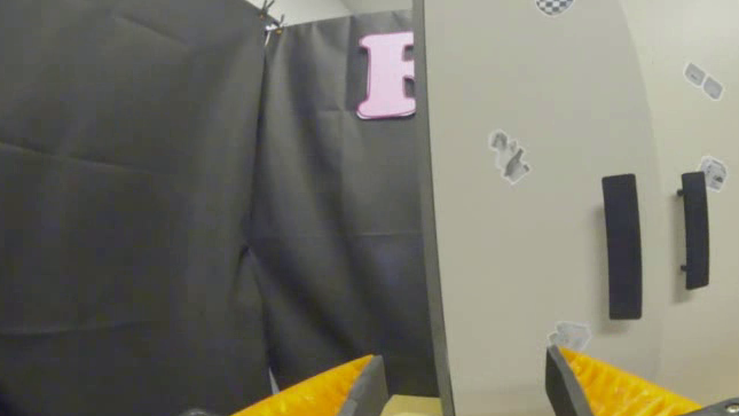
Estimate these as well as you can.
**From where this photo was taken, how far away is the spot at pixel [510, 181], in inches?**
14.4 inches

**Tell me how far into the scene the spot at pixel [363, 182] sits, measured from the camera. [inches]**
43.4 inches

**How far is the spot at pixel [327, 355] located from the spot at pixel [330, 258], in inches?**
14.3 inches

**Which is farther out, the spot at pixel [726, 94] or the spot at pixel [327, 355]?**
The spot at pixel [327, 355]

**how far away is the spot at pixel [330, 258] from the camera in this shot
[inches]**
43.4 inches

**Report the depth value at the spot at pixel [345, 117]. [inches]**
45.1 inches

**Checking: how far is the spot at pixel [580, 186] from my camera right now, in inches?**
12.1 inches

